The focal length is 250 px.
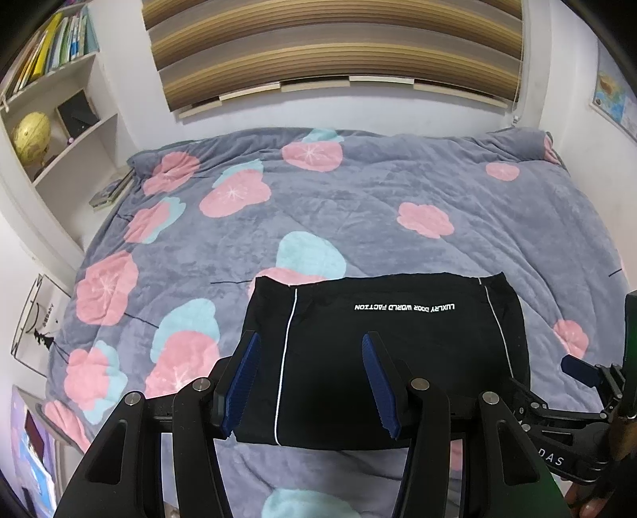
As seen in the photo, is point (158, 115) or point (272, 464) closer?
point (272, 464)

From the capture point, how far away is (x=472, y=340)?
12.89 inches

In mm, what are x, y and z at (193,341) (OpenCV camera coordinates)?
(-248, 147, 456)

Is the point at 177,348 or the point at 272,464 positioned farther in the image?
the point at 177,348

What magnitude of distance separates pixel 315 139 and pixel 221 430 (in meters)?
0.891

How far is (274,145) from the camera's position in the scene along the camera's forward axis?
81.5 centimetres

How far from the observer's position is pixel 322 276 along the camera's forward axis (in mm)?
517

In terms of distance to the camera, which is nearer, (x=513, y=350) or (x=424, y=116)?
(x=513, y=350)

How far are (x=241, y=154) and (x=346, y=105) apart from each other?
1.418ft

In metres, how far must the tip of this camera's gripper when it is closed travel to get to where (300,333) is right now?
0.265

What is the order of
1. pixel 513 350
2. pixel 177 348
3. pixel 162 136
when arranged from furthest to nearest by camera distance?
pixel 162 136, pixel 177 348, pixel 513 350

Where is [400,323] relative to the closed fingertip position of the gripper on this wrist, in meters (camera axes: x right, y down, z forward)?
(0.139, 0.047, 0.231)

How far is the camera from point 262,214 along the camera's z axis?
0.641 meters

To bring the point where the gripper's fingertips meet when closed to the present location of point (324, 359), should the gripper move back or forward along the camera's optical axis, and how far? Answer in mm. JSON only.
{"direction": "forward", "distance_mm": 227}

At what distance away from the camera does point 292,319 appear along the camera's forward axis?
40.4 cm

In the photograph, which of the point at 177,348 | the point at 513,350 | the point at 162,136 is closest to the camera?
the point at 513,350

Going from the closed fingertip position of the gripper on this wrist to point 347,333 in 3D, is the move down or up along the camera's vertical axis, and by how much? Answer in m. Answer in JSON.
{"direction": "down", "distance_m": 0.062}

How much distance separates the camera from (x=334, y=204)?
631mm

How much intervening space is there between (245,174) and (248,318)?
1.748 feet

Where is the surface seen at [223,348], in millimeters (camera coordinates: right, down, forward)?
(-175, 152, 445)

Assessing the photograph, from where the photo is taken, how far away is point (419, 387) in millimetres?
75

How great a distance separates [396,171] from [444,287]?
0.447m

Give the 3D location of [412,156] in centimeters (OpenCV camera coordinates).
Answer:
(32.8, -37.2, 68.6)

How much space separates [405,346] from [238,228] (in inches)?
19.49

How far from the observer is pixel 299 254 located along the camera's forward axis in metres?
0.558

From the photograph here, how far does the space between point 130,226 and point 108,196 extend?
0.926 feet

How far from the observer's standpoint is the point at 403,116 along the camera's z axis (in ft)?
2.477
